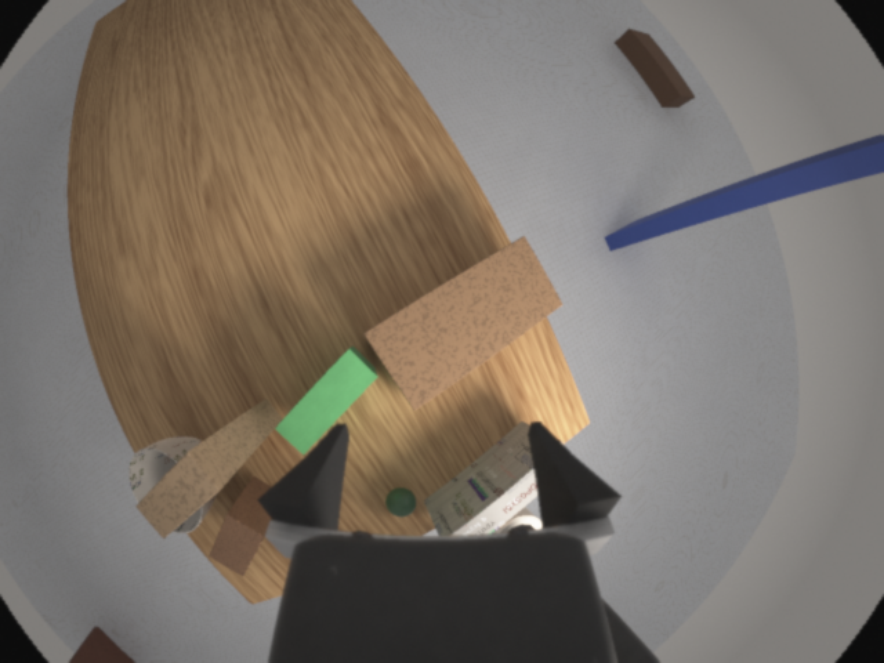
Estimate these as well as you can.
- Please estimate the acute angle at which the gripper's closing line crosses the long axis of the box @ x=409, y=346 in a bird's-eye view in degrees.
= 32
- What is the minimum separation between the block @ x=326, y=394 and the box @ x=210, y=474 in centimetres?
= 2.3
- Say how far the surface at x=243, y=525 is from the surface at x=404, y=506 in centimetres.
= 19.0
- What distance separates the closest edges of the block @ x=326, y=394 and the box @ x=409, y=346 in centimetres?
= 1.1
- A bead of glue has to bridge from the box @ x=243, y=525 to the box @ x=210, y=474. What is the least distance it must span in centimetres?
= 3.1
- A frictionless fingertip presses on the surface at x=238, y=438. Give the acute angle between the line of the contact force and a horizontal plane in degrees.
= 0
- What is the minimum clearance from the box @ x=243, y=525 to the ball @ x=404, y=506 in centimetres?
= 13.6
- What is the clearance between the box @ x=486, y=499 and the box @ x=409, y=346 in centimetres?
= 12.7
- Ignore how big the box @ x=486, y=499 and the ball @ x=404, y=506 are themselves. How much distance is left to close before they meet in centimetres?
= 1.5
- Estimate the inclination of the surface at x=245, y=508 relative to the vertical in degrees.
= 0
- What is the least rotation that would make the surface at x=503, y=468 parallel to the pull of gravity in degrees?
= 0
